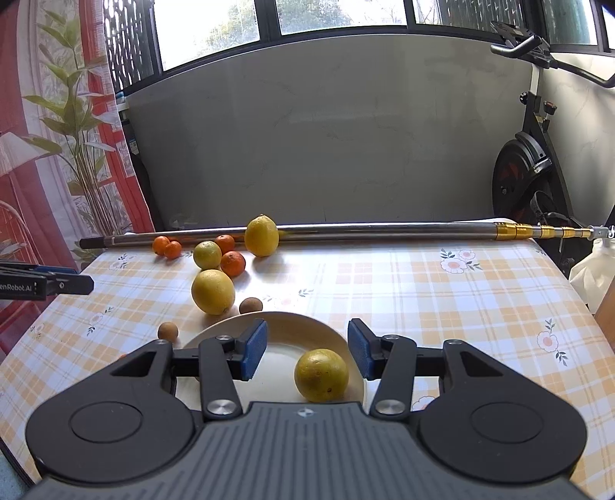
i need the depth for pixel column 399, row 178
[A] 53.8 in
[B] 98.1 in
A
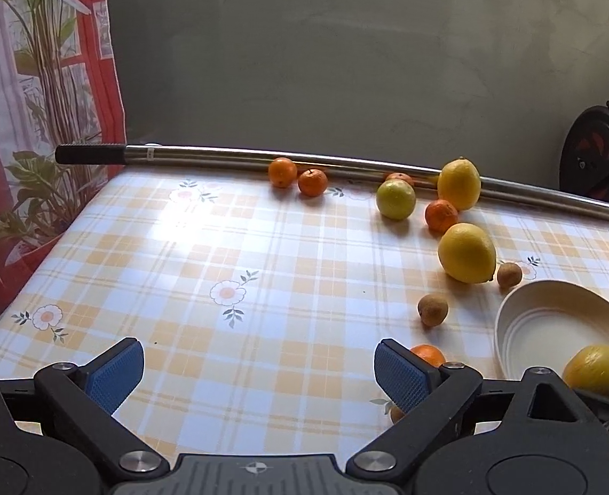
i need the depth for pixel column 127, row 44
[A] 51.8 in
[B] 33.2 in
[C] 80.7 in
A
